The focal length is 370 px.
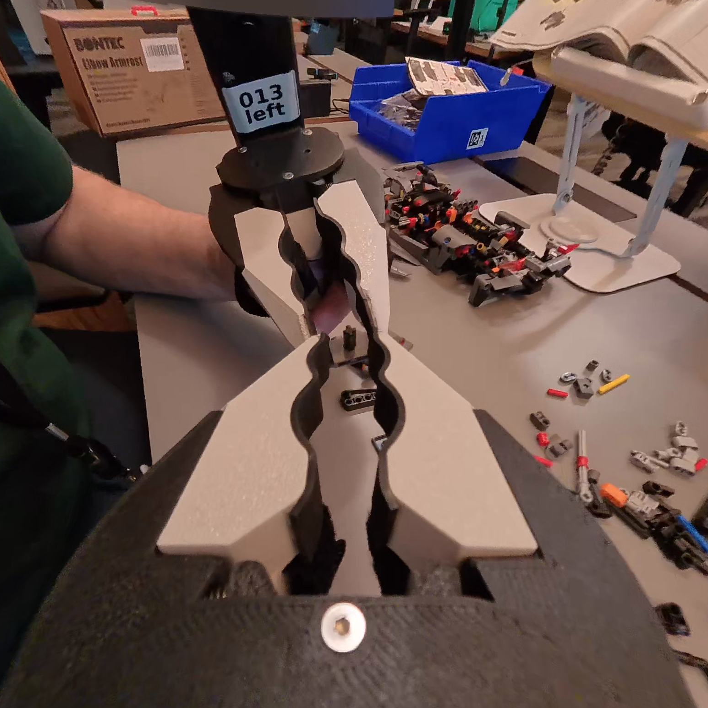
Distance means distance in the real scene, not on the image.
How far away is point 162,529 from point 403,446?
1.97 inches

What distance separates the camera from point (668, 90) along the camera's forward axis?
33.1cm

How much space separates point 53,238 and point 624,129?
6.854 feet

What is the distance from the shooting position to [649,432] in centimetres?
29.4

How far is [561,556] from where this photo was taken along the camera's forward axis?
6.1 centimetres

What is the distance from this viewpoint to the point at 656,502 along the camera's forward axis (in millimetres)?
247

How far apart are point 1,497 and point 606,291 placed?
548mm

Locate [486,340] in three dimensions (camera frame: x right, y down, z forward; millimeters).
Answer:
(128, -12, 360)

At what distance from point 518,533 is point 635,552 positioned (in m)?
0.24

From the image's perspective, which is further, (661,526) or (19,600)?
(661,526)

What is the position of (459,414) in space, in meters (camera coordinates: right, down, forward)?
(0.027, 0.016, 0.093)

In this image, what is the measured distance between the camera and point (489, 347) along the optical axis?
13.88 inches

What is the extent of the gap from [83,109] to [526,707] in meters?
0.89

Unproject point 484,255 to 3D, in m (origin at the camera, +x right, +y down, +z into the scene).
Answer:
(0.147, -0.110, 0.425)

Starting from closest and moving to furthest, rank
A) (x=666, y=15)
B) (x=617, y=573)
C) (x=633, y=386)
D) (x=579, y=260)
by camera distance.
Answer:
(x=617, y=573)
(x=633, y=386)
(x=666, y=15)
(x=579, y=260)

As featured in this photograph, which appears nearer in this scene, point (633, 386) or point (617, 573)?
point (617, 573)

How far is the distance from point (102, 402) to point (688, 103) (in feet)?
1.86

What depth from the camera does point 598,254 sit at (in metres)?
0.48

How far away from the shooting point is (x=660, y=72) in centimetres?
35.3

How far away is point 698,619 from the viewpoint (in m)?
0.20

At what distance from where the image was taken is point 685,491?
0.26m

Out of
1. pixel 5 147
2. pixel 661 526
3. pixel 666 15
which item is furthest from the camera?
pixel 666 15

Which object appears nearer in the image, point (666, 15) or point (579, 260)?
point (666, 15)
